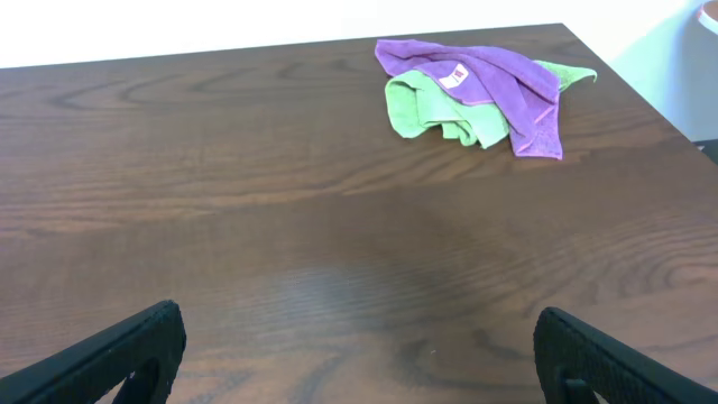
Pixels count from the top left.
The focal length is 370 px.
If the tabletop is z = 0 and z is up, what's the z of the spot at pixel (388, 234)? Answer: About 0 mm
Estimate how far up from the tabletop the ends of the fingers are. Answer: About 246 mm
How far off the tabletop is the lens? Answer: About 343 mm
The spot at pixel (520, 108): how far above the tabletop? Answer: About 44 mm
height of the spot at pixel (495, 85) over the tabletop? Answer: About 57 mm
